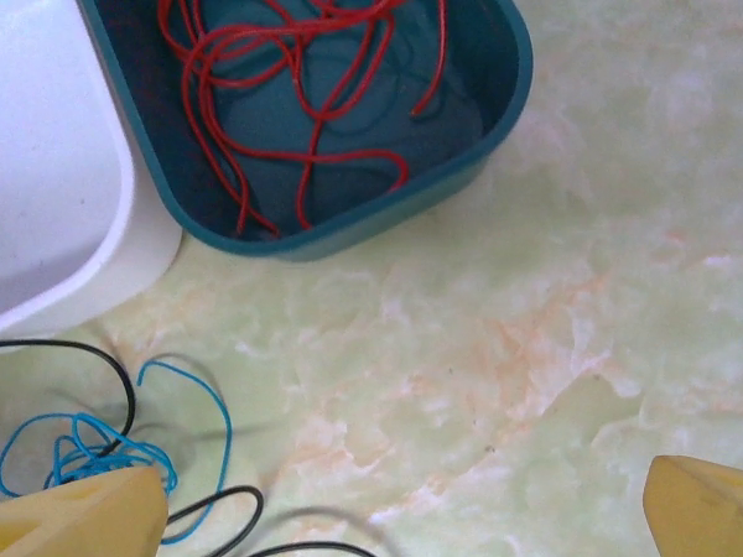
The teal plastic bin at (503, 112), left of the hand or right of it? right
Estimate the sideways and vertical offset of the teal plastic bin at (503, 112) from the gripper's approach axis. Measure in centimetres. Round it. right: 4, then up: 6
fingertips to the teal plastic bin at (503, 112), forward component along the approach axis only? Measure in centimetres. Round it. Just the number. 14
